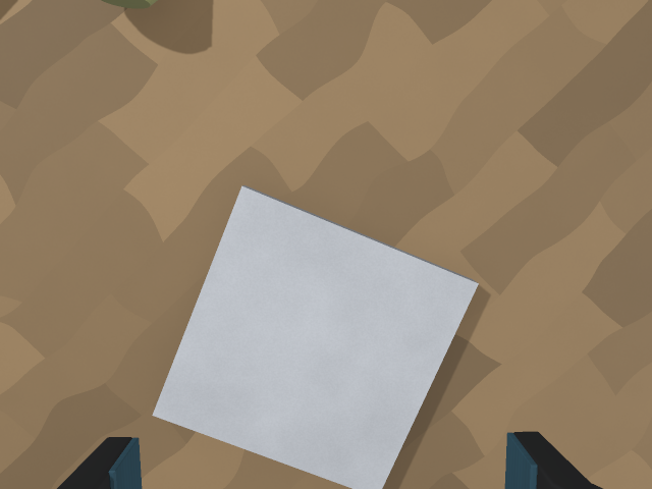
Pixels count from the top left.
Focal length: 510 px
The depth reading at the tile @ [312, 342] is 8.0 inches.
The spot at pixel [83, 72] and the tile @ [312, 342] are 5.4 inches apart.
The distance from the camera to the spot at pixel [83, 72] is 7.6 inches.
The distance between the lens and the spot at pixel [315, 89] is 7.7 inches.
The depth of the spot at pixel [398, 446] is 8.4 inches.
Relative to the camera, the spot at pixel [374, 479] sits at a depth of 8.4 inches.
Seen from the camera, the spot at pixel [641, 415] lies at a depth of 8.7 inches.
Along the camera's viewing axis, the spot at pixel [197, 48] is 7.6 inches out.
